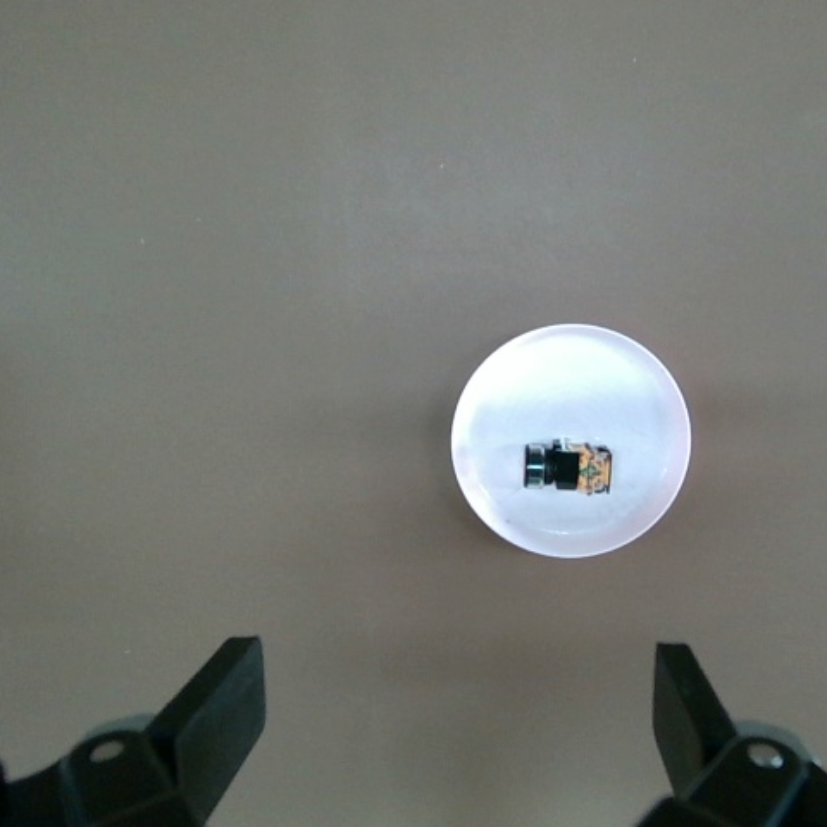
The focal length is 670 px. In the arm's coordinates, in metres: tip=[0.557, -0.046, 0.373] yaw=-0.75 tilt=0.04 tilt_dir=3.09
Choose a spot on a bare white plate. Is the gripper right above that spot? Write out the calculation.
Bare white plate: at (583, 383)
Where the gripper would land: (506, 424)
Error right in the image ~ 0.061 m
Error up in the image ~ 0.032 m
Image right, in the arm's axes = (cos(yaw), sin(yaw)) = (cos(-0.75), sin(-0.75)) = (0.732, -0.682)
Image up, in the arm's axes = (-sin(yaw), cos(yaw)) = (0.682, 0.732)
Move = error right * image right + error up * image up = 0.061 * (0.732, -0.682) + 0.032 * (0.682, 0.732) = (0.066, -0.018) m
Target = tip + move = (0.557, -0.046) + (0.066, -0.018) = (0.623, -0.064) m
Length of the move = sqrt(0.066**2 + (-0.018)**2) = 0.068 m
Lined up (within 0.02 m)? 0.068 >= 0.02, so no
